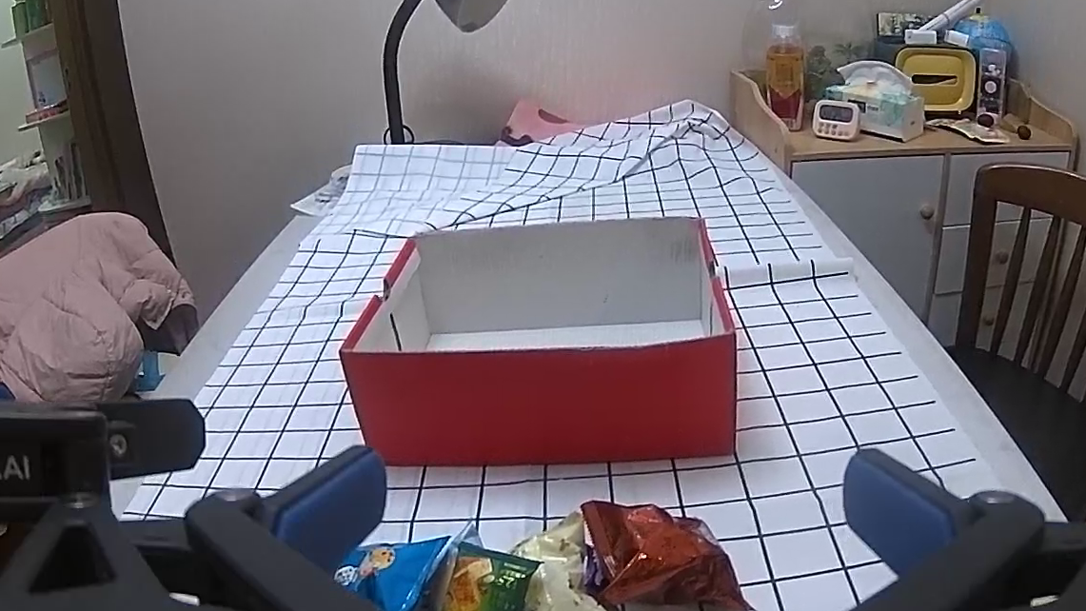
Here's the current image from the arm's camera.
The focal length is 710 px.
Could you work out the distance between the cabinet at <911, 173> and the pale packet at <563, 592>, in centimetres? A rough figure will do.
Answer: About 98 centimetres apart.
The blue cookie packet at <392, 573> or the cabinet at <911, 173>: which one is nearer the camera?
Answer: I'd say the blue cookie packet.
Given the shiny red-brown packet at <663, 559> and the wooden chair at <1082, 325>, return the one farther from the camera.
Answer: It's the wooden chair.
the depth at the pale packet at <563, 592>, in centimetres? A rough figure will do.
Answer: Depth: 37 centimetres.
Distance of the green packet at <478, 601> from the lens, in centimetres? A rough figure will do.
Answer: It's 36 centimetres away.
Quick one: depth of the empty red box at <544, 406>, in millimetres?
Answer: The depth is 490 millimetres.
